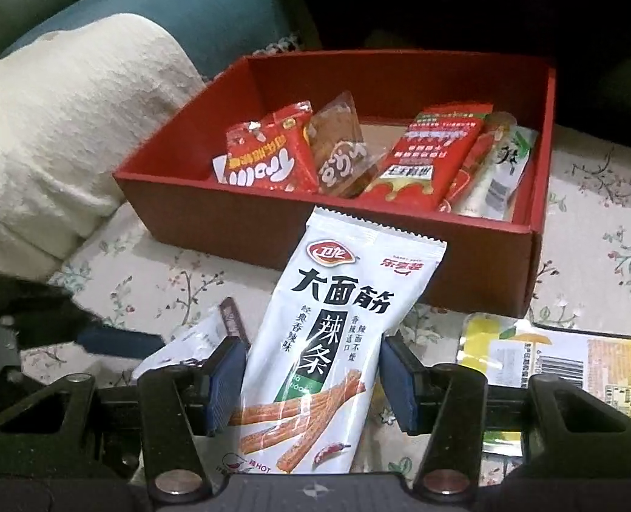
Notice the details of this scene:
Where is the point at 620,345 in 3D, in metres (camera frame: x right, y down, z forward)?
(0.157, 0.047, 0.192)

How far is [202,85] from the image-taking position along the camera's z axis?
0.380 m

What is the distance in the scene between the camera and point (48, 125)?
310mm

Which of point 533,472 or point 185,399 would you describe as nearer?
point 533,472

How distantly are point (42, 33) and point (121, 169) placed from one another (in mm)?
468

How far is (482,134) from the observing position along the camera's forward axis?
11.42 inches

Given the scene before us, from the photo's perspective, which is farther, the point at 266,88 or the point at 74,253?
the point at 266,88

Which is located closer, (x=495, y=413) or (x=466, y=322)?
(x=495, y=413)

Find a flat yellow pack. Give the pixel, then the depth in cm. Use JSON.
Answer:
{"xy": [601, 380], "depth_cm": 18.1}

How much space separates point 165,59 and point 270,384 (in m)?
0.319

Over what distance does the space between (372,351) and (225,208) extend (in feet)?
0.515

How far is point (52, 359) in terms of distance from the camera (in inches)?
12.09

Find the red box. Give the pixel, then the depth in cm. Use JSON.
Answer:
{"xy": [478, 256], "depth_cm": 20.1}

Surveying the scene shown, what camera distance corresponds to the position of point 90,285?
346 millimetres

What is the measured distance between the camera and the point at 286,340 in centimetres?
15.2

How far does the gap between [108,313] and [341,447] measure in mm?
252

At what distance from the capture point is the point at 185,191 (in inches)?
10.80

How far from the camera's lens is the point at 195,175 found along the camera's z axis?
37.5 centimetres

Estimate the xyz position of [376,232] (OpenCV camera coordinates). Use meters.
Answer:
(0.024, -0.009, 0.180)

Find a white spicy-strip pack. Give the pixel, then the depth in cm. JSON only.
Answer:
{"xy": [340, 336], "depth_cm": 14.9}
